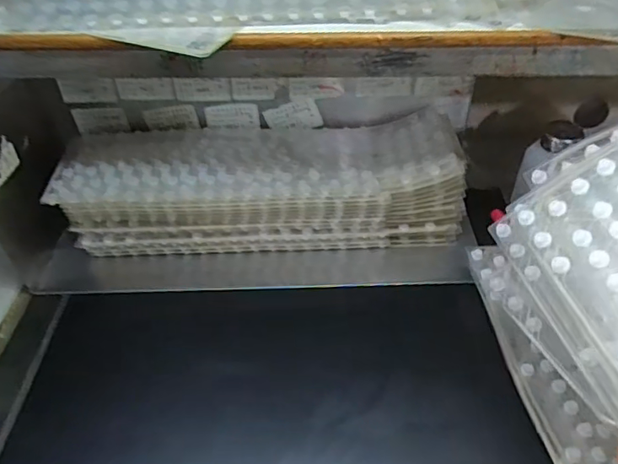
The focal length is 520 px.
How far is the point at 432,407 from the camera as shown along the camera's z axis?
430 millimetres

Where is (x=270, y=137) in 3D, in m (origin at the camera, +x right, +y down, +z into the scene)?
(-0.044, -0.106, 0.591)

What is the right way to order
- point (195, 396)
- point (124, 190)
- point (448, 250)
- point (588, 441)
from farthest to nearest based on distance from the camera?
point (448, 250) → point (124, 190) → point (195, 396) → point (588, 441)

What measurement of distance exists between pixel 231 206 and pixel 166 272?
13.1 cm

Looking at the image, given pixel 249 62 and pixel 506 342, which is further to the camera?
pixel 506 342

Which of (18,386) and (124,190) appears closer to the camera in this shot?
(18,386)

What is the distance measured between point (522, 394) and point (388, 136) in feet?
0.962

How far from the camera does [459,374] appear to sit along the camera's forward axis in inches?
17.64

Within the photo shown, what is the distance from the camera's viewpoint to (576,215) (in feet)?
1.098

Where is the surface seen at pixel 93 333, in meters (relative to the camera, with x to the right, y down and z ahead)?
(-0.208, 0.098, 0.503)

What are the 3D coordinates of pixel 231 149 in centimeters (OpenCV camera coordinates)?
(-8.5, -9.0, 56.9)

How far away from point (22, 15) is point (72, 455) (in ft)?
1.151

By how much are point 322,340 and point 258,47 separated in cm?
26.1

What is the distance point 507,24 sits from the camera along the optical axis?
1.281 ft

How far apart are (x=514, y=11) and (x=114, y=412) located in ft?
1.500

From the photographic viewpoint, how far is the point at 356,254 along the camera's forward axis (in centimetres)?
58.3

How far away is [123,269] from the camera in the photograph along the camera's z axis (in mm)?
593

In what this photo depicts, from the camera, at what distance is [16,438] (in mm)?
426

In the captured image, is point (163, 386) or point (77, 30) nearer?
point (77, 30)

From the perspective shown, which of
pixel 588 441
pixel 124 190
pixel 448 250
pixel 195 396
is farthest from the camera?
pixel 448 250

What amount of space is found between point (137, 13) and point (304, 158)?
222 mm

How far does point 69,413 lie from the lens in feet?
1.428

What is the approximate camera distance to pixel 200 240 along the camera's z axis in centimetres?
57.4
